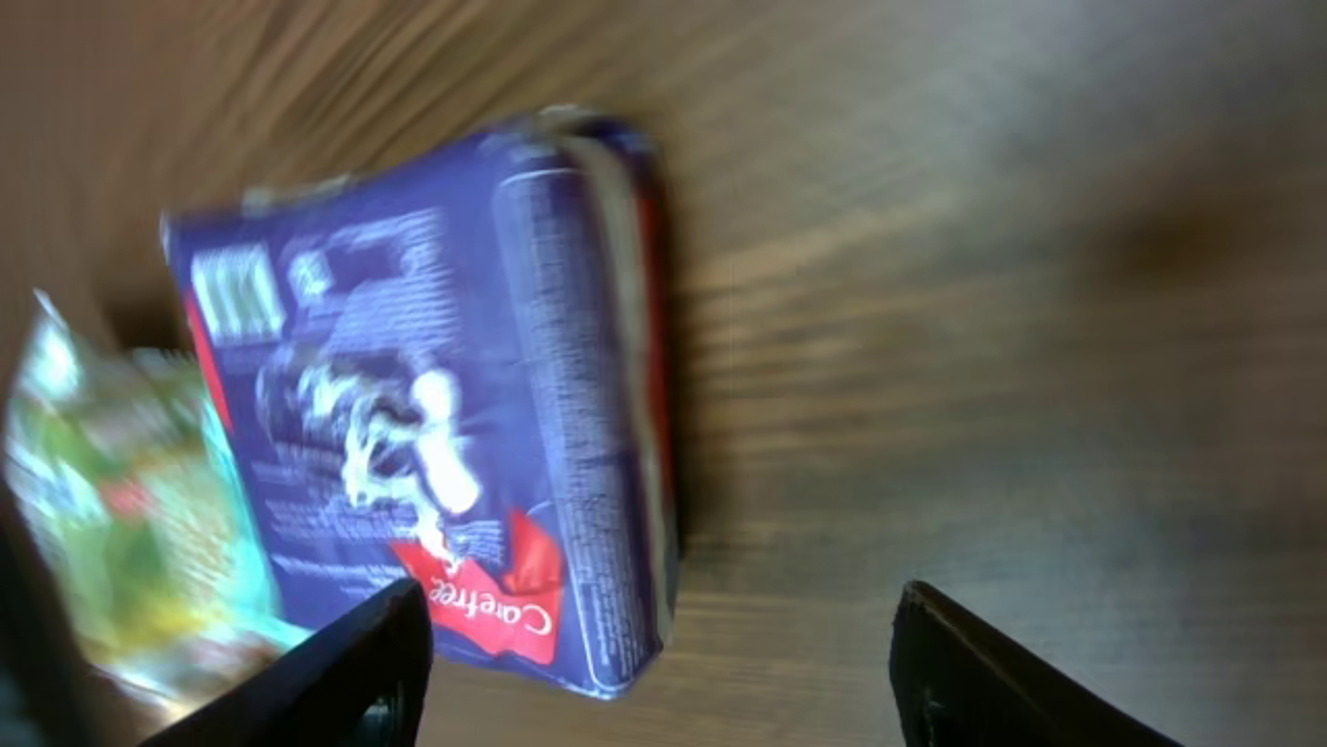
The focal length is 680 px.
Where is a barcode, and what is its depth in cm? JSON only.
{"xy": [241, 310], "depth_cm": 16.3}
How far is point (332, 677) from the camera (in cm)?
6.8
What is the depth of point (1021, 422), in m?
0.141
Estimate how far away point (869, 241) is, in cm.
14.5
